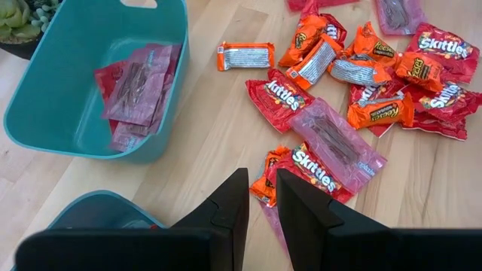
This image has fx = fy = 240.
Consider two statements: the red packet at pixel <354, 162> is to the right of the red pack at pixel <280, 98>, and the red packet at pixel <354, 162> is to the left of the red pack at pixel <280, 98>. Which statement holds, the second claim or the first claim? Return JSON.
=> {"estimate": "the first claim"}
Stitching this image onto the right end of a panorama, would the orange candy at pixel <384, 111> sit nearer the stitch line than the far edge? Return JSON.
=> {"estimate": "no"}
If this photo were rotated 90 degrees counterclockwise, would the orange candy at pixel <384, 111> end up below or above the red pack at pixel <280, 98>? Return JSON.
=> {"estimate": "above"}
